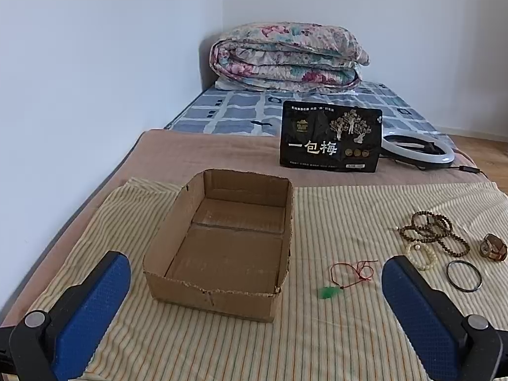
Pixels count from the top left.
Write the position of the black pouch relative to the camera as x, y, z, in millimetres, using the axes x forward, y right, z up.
(671, 177, 60)
